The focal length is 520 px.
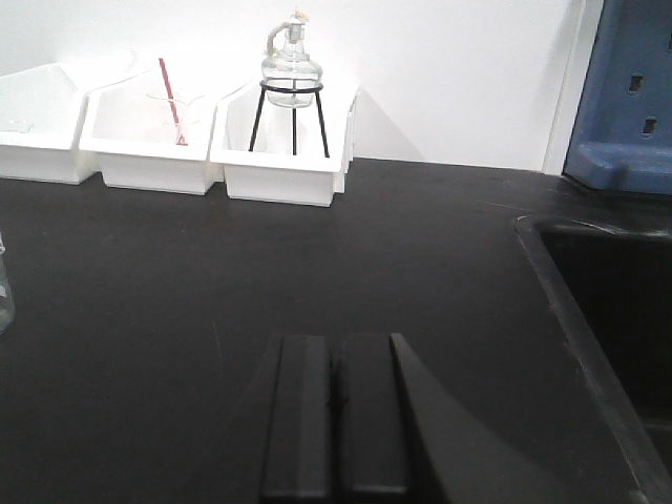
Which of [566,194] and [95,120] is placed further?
[566,194]

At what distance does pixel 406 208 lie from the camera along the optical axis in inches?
26.05

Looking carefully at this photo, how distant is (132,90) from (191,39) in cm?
12.7

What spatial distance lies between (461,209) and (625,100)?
0.985 feet

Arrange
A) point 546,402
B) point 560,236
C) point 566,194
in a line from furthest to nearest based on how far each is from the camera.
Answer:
1. point 566,194
2. point 560,236
3. point 546,402

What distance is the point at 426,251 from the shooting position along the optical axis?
0.56 metres

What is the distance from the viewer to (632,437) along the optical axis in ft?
1.09

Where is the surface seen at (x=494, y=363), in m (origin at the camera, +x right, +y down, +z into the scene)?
(0.120, 0.098, 0.398)

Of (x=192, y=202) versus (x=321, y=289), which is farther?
(x=192, y=202)

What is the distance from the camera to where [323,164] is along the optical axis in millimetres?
602

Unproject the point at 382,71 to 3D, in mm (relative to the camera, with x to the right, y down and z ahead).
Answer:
(69, -244, 774)

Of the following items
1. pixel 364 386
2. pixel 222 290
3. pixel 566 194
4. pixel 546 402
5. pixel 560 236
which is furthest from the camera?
pixel 566 194

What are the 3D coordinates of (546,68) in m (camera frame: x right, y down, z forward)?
(0.304, -0.242, 0.756)

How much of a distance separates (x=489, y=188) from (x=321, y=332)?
419 millimetres

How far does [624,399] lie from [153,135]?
64.4 cm

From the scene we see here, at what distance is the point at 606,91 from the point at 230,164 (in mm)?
530

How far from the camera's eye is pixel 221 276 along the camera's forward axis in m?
0.49

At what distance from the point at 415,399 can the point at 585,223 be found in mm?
631

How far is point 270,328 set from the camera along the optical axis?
0.42 meters

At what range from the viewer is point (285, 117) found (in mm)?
759

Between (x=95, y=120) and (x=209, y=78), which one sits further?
(x=209, y=78)

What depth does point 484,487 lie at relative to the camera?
65mm

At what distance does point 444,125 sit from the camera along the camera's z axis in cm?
80.9
